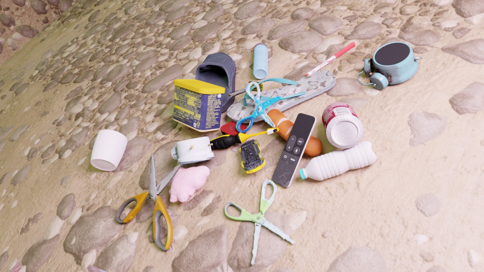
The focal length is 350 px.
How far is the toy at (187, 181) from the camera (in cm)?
75.8
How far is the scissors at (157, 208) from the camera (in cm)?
75.2
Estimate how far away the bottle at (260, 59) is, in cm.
94.8
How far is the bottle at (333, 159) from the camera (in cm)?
63.3
